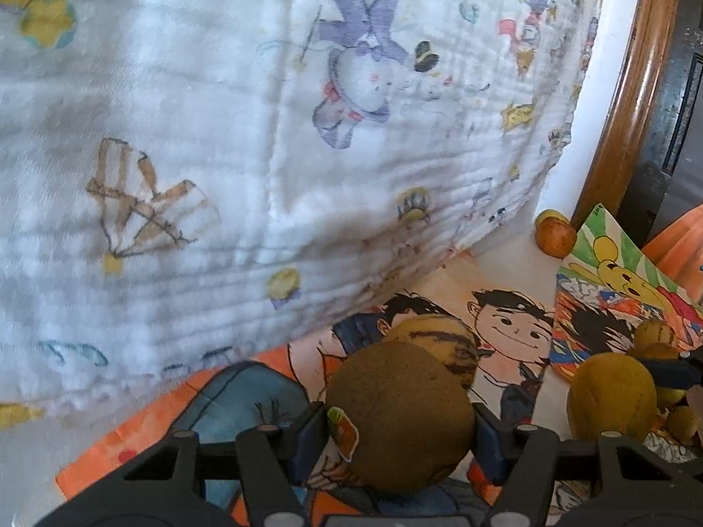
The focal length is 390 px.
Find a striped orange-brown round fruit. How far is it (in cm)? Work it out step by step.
Pixel: (441, 334)
Edges: (406, 320), (477, 363)
Apparent span = √((477 - 406)² + (363 - 320)²) = 83 px
True span ≈ 4.1 cm
Depth = focal length × true span / apparent span = 390 × 4.1 / 83 = 19.3 cm
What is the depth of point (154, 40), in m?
0.057
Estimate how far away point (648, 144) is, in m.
0.673
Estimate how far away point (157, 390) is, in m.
0.141
